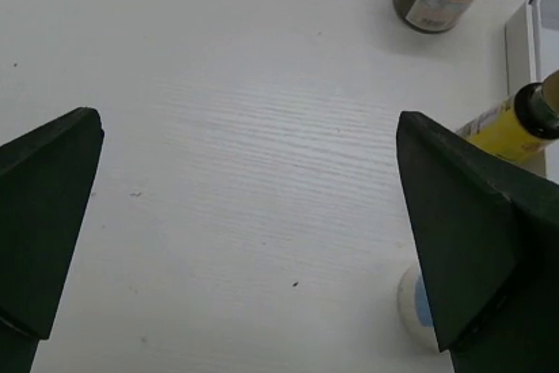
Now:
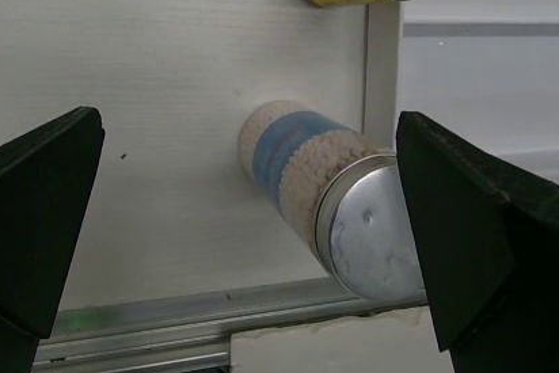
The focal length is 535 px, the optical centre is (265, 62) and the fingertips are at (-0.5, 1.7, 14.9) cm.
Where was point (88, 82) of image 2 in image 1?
[275, 213]
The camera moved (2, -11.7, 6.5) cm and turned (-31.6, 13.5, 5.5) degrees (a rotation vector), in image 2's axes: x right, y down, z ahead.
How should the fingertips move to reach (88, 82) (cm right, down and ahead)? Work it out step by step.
Same point in image 1: (275, 213)
Lens distortion: small
Without the rotation = (275, 213) rotated by (31.6, -13.5, -5.5) degrees = (144, -86)
Shift in y = -86 - 82 = -168 px
Pixels from centre = -86 - 62 = -148 px
Depth = (focal length * move down - pixels from centre * move ahead) / shift = (535 * (-11.7) - (-148) * 6.5) / (-168) = (-6259.5 - (-962)) / (-168) = -5297.5 / (-168) = 31.5 cm
Right of the camera = (x - centre x) * depth / focal length = (88 - 265) * 31.5 / 535 = -10.4 cm
Down from the camera = (y - centre y) * depth / focal length = (82 - 62) * 31.5 / 535 = 1.2 cm
Offset = (right, down, depth) - fingertips = (-10.4, 1.2, 31.5) - (-0.5, 1.7, 14.9) = (-9.9, -0.5, 16.6) cm
Would closing now pinch that exact spot? no
